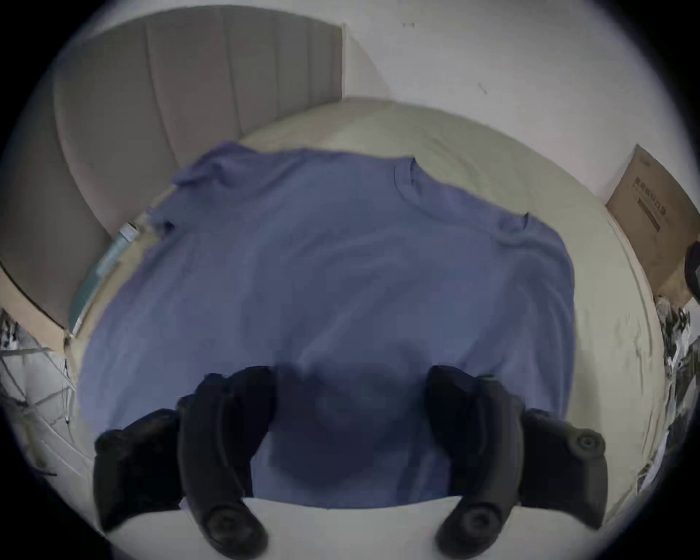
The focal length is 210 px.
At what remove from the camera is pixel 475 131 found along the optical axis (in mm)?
339

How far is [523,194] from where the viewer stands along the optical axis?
200mm

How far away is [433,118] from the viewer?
1.174 feet

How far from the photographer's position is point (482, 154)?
10.09 inches

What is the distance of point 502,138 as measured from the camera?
352mm

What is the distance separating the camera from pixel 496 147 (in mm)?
290

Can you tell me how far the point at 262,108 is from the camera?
0.362 meters

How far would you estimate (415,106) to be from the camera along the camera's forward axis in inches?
16.95
